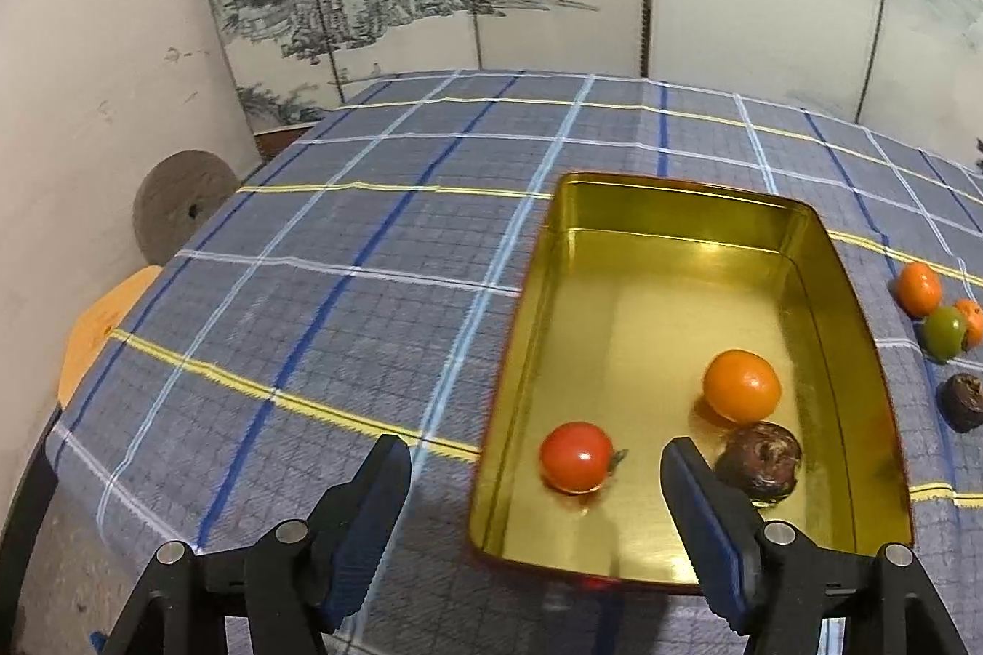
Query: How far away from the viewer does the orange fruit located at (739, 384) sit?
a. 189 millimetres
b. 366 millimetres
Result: a.
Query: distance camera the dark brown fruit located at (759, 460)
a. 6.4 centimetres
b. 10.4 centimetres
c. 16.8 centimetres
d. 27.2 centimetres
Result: c.
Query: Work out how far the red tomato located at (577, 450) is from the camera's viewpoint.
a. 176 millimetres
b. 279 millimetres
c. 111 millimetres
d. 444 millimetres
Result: a.
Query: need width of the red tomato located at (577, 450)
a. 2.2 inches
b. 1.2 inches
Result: b.
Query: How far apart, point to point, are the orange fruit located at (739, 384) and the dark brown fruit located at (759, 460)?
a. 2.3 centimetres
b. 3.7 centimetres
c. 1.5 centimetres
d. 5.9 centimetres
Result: b.
